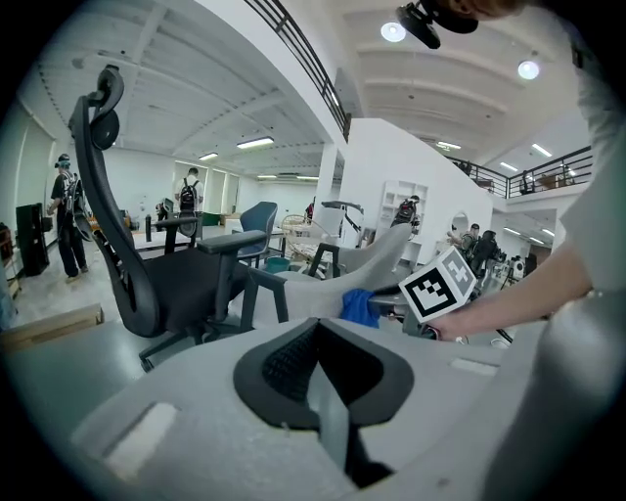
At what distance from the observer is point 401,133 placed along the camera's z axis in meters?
2.851

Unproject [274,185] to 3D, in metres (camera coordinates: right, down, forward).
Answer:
(-1.608, -2.517, 5.588)

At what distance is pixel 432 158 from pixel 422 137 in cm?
490.2

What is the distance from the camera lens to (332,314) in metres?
0.297

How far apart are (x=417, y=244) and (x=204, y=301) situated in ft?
12.032

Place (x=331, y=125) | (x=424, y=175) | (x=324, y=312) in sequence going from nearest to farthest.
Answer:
(x=324, y=312) < (x=331, y=125) < (x=424, y=175)

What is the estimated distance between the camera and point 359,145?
328.6cm

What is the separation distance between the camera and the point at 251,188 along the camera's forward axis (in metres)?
5.402

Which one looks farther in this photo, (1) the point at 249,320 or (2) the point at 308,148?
(2) the point at 308,148

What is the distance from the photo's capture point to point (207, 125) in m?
2.324

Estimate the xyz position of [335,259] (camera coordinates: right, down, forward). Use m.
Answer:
(0.109, 0.061, 0.737)

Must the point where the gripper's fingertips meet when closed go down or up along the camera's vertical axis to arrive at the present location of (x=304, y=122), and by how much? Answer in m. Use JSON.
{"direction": "up", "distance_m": 2.554}

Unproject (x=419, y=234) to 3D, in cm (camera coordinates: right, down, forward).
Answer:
(242.2, -31.0, 299.4)

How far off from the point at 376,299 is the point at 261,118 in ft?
11.733

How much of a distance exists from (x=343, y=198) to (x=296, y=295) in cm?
366.3

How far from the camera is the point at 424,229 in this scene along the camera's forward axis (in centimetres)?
294.1

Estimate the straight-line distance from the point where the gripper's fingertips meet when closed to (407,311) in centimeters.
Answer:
15.5

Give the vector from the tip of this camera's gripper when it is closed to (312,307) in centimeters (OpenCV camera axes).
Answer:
(-1.2, 7.0, 18.1)

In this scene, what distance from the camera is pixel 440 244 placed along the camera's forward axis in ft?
8.925

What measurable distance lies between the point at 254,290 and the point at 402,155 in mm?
4181

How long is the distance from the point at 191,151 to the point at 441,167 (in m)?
7.397

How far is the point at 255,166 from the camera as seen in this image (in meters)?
5.266

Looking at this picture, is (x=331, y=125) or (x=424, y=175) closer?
(x=331, y=125)

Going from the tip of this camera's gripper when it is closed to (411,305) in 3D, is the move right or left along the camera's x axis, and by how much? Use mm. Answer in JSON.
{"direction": "right", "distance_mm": 123}

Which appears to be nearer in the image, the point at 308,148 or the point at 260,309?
the point at 260,309

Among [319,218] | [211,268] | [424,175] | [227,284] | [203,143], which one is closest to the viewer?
[227,284]

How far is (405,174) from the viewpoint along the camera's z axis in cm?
296.5
